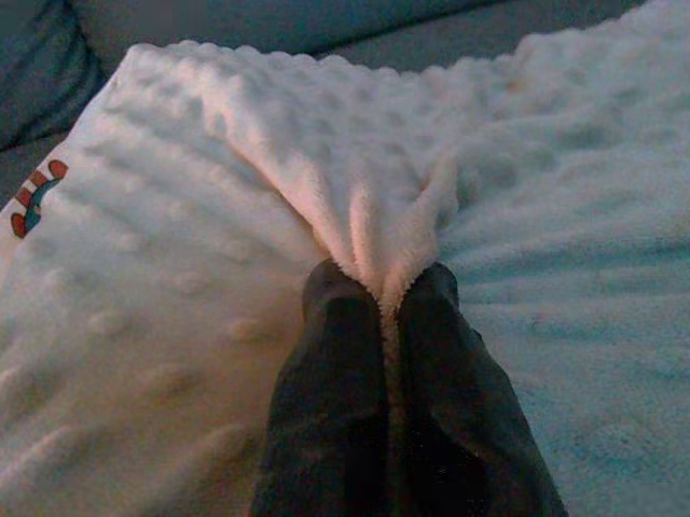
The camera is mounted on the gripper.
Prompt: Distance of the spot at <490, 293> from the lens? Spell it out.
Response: ten centimetres

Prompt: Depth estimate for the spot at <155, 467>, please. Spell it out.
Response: seven centimetres

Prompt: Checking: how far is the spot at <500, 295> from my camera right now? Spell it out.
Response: ten centimetres

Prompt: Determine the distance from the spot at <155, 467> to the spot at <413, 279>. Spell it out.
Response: six centimetres

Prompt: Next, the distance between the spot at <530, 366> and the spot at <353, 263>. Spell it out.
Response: four centimetres

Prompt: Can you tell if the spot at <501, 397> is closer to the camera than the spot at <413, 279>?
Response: yes

